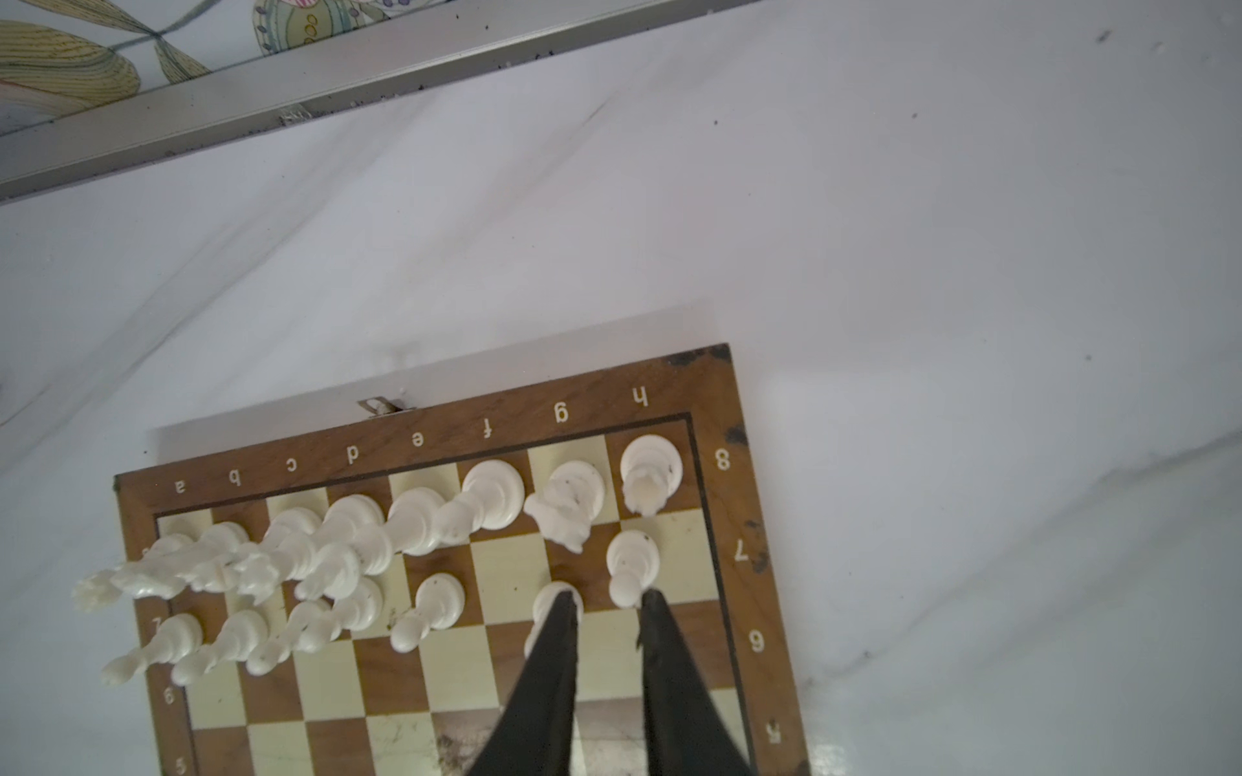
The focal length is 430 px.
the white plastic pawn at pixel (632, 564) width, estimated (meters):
0.015
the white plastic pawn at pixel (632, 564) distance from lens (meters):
0.127
